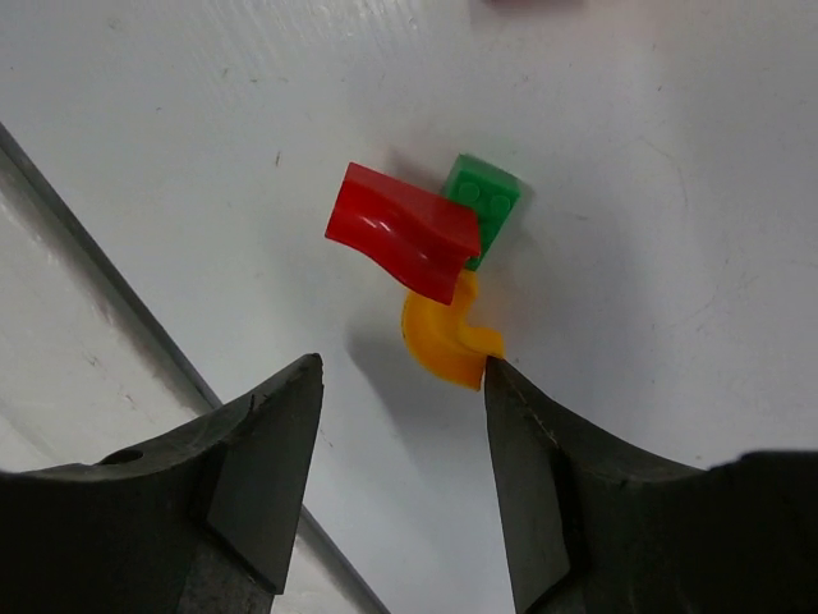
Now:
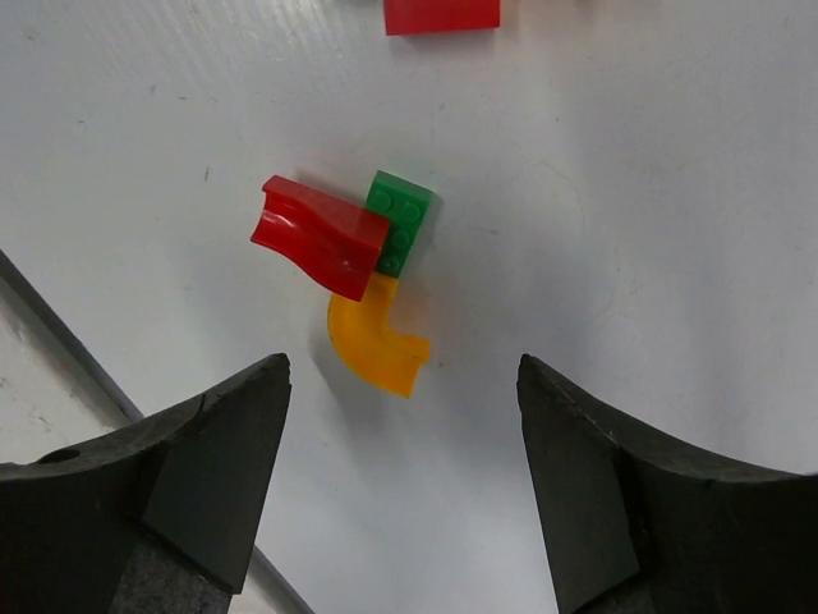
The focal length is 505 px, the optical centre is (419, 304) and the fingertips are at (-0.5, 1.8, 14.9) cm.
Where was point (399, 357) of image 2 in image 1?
[471, 352]
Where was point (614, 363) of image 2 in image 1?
[714, 367]
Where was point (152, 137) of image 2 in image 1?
[225, 121]
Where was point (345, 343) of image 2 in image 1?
[418, 339]
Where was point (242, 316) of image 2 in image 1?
[311, 304]
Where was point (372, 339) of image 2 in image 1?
[444, 334]
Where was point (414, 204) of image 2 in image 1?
[505, 196]
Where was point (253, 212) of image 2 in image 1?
[324, 198]
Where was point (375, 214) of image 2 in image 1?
[459, 205]
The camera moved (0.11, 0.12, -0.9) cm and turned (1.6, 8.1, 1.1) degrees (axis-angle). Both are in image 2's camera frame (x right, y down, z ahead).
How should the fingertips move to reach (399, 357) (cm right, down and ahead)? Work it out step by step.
Same point in image 1: (471, 352)
Lens distortion: small
With the camera's turn undone = (471, 352) rotated by (-1.6, -8.1, -1.1) degrees = (401, 366)
Parallax in y = 366 - 357 = 9 px, too small to triangulate
Depth by eye ~ 15.4 cm
Right of the camera = (x - centre x) * depth / focal length = (399 - 419) * 15.4 / 505 = -0.6 cm
Down from the camera = (y - centre y) * depth / focal length = (357 - 304) * 15.4 / 505 = 1.6 cm
Offset = (right, down, depth) - fingertips = (-0.6, 1.6, 15.4) - (-0.5, 1.8, 14.9) = (-0.1, -0.2, 0.5) cm
Between the fingers? yes
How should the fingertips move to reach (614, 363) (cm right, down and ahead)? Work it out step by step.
Same point in image 1: (714, 367)
Lens distortion: small, but the point shifts too little to triangulate reliably
Depth by eye ~ 16.2 cm
Right of the camera = (x - centre x) * depth / focal length = (614 - 419) * 16.2 / 505 = 6.3 cm
Down from the camera = (y - centre y) * depth / focal length = (363 - 304) * 16.2 / 505 = 1.9 cm
Offset = (right, down, depth) - fingertips = (6.3, 1.9, 16.2) - (-0.5, 1.8, 14.9) = (6.8, 0.1, 1.3) cm
Between the fingers? no
